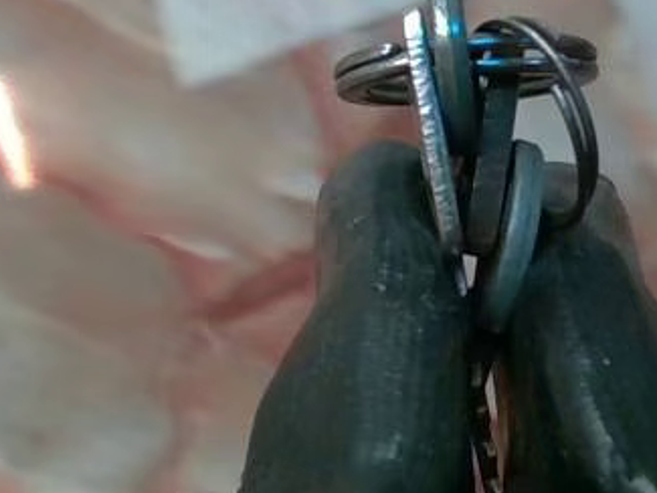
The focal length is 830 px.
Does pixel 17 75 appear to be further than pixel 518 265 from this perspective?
Yes

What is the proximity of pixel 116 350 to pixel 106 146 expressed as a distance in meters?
0.061

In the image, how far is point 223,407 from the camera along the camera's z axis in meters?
0.240

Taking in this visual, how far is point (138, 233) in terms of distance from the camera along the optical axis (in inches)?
8.63

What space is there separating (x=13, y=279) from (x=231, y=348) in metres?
0.063

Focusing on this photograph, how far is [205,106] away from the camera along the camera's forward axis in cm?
19.9

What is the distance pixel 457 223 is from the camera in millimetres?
75

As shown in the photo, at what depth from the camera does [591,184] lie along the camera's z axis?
7.5cm

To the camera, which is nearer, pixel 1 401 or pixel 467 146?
pixel 467 146

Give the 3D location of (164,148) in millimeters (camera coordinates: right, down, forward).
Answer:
(-41, -25, 207)

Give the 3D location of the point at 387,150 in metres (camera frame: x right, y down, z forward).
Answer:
(0.006, -0.010, 0.087)

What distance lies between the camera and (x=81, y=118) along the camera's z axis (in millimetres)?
207

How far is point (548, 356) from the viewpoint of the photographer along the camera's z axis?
0.066m

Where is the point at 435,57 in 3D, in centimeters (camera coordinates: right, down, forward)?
(1.0, -1.7, 7.3)

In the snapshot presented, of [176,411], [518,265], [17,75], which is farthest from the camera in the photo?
[176,411]

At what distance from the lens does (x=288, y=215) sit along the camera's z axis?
20.9cm

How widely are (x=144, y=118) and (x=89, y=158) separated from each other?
0.77 inches

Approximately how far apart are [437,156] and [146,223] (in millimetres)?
153

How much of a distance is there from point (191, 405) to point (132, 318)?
0.031 meters

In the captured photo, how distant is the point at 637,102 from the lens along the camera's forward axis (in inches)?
7.05

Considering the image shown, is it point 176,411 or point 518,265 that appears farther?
point 176,411

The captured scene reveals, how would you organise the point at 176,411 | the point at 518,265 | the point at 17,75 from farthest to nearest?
1. the point at 176,411
2. the point at 17,75
3. the point at 518,265

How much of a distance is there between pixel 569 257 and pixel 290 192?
13.6 centimetres
